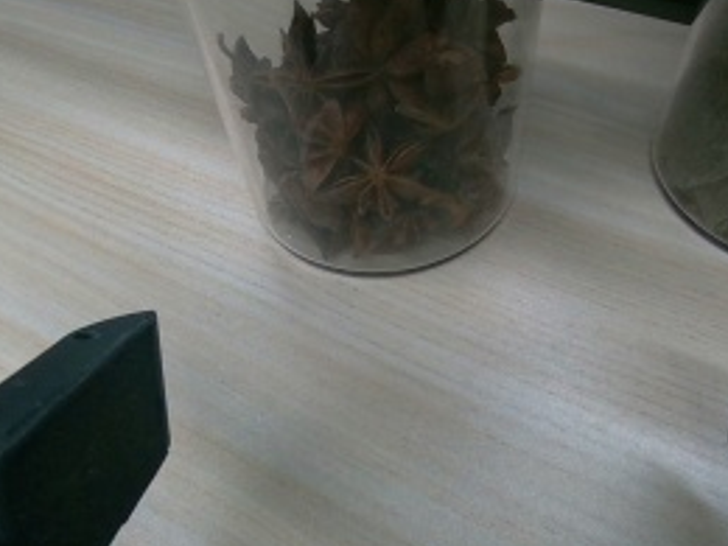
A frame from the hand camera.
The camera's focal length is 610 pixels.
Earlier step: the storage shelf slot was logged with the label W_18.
**Is it more than 2.1 inches from the camera to point <480, 393>? Write 1 for yes and 0 for no.**
1

**How far from the star anise jar at <376, 113> is point <236, 373>?**
2.3 inches

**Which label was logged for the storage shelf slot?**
W_18

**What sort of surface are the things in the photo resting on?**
A pale wood-grain tabletop

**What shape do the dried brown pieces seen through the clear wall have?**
They are shaped like stars with several pointed arms.

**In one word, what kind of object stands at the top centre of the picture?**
Jar

